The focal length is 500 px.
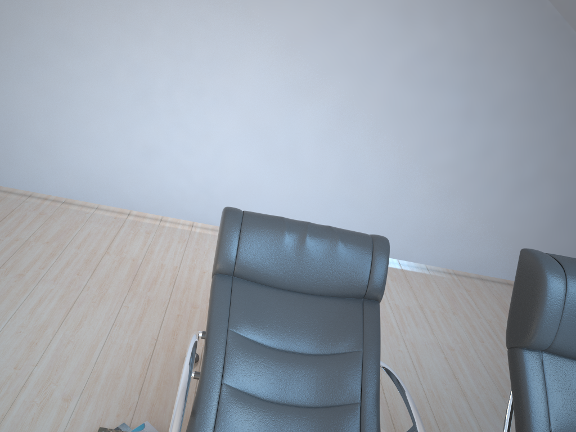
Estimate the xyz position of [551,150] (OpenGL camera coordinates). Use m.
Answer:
(2.03, 0.50, -3.84)

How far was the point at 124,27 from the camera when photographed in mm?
3363

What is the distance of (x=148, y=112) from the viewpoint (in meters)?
3.60

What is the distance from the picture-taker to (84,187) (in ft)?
12.5

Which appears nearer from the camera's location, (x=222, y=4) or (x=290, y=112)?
(x=222, y=4)

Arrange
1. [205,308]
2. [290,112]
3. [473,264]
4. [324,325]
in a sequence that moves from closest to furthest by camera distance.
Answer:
1. [324,325]
2. [205,308]
3. [290,112]
4. [473,264]

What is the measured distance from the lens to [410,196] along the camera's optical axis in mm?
3953

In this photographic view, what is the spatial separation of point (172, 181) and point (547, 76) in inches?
113

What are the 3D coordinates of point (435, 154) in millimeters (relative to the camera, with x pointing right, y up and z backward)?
(1127, 468, -3822)

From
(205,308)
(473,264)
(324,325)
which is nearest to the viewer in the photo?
(324,325)

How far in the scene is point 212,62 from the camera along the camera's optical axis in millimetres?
3477

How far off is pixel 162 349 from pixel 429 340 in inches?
67.6

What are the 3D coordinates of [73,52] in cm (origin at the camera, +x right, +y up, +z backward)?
(-147, 112, -341)

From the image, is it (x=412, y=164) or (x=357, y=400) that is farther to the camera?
(x=412, y=164)

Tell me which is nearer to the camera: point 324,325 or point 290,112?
point 324,325

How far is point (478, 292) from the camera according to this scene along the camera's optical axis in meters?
4.06

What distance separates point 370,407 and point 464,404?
3.97 feet

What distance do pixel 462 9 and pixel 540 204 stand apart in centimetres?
169

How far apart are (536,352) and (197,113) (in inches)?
109

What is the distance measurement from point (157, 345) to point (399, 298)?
183 cm

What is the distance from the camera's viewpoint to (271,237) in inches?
81.1

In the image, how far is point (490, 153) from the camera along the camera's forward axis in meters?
3.83

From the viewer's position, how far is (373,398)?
6.06ft
